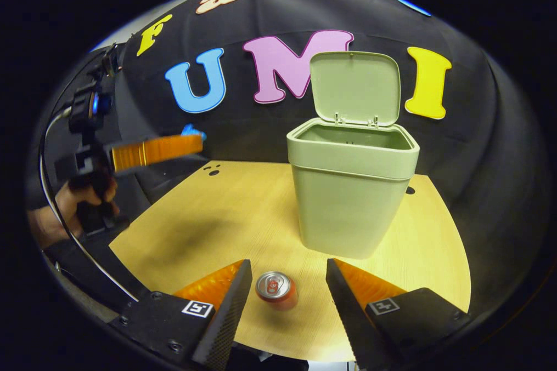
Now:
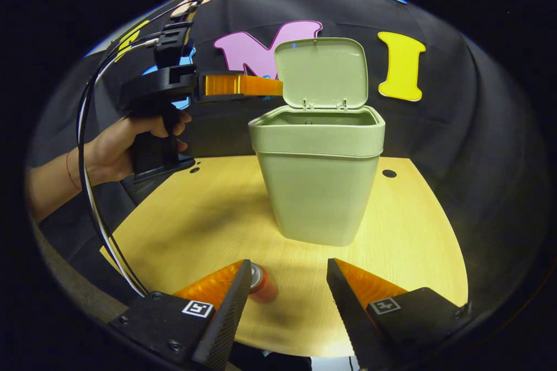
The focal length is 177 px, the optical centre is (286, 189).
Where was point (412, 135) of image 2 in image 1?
[433, 152]
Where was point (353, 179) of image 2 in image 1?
[382, 199]
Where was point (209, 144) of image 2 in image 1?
[231, 148]
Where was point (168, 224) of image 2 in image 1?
[185, 226]
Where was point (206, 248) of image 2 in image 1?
[225, 253]
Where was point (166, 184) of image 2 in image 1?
[183, 185]
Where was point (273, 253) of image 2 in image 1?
[294, 262]
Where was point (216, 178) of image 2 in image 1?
[237, 183]
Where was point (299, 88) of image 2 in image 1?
[332, 101]
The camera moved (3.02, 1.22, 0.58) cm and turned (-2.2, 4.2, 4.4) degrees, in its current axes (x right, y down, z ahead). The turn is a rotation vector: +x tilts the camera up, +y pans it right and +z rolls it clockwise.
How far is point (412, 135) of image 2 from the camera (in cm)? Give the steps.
Match in image 1: (433, 152)
Lens distortion: too large to triangulate
Estimated depth ≈ 49.1 cm
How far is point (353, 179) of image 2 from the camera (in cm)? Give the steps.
Match in image 1: (382, 199)
Lens distortion: too large to triangulate
Estimated depth ≈ 22.4 cm
